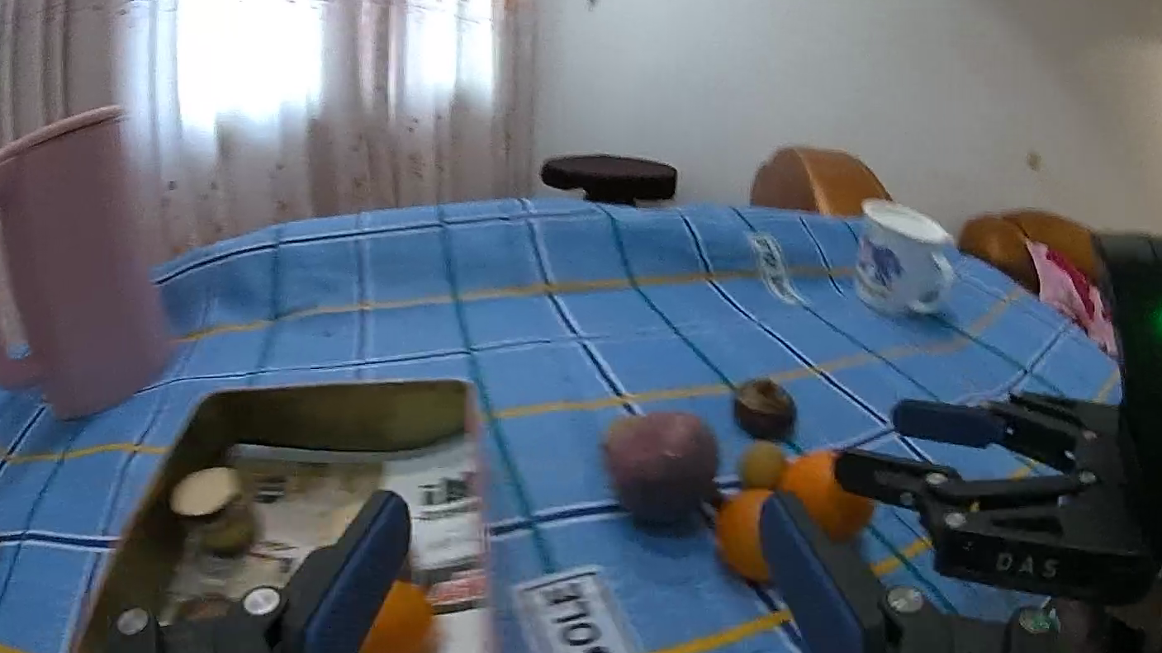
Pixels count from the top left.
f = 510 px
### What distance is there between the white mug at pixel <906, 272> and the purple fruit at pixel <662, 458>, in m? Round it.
Around 0.39 m.

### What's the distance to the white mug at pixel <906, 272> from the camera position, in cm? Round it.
Approximately 43 cm.

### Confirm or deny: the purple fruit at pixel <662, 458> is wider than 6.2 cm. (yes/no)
no

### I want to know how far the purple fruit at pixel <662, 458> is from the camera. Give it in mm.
The camera is 200 mm from the purple fruit at pixel <662, 458>.

